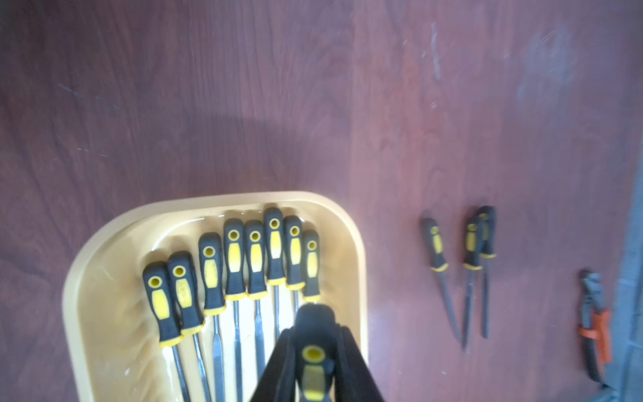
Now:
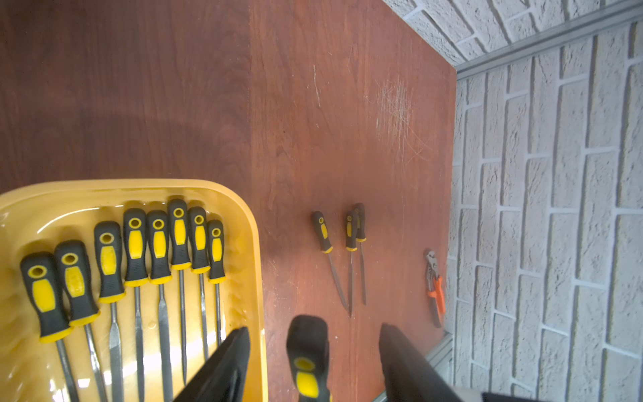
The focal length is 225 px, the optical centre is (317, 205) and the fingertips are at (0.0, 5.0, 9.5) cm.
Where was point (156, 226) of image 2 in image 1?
[253, 239]
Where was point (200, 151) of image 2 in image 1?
[296, 152]
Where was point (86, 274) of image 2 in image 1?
[193, 285]
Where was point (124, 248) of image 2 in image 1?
[225, 260]
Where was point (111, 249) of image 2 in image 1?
[213, 263]
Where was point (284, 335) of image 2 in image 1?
[381, 362]
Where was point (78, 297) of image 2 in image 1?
[187, 308]
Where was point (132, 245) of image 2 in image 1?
[231, 258]
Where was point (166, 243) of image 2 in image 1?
[262, 256]
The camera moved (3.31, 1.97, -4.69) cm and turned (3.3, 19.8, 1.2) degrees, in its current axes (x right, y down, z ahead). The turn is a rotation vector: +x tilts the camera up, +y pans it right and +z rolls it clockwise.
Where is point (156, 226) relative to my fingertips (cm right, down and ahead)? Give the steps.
Match in image 1: (253, 239)
Lens distortion: small
With the camera's turn undone = (253, 239) rotated by (-3.3, -19.8, -1.2) degrees = (155, 263)
Disparity in y = 263 - 226 = 37 px
Pixels from centre = 263 - 205 = 58 px
Depth = (focal length · move down - pixels from centre · move ahead) / disparity = (225 · 1.97 - 58 · (-4.69)) / 37 = (443.25 - (-272.02)) / 37 = 715.27 / 37 = 19.3 cm
Right of the camera = (x - centre x) · depth / focal length = (156 - 317) · 19.3 / 225 = -13.8 cm
Down from the camera = (y - centre y) · depth / focal length = (226 - 205) · 19.3 / 225 = 1.8 cm
Offset = (right, down, depth) - fingertips = (-13.8, 1.8, 19.3) - (0.0, 5.0, 9.5) = (-13.8, -3.2, 9.8) cm
Between the fingers? no
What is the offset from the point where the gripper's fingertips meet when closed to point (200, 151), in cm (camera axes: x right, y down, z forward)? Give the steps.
Match in image 1: (296, 152)
Lens distortion: small
With the camera's turn undone = (296, 152) rotated by (-3.3, -19.8, -1.2) degrees = (211, 162)
Disparity in x = 211 - 200 = 11 px
Pixels from centre = 211 - 317 = -106 px
Depth = (focal length · move right - pixels from centre · move ahead) / disparity = (225 · 3.31 - (-106) · (-4.69)) / 11 = (744.75 - 497.14) / 11 = 247.61 / 11 = 22.5 cm
Right of the camera ≈ -11.7 cm
Down from the camera ≈ -5.1 cm
Offset = (right, down, depth) - fingertips = (-11.7, -5.1, 22.5) - (0.0, 5.0, 9.5) = (-11.7, -10.1, 13.0) cm
Between the fingers? no
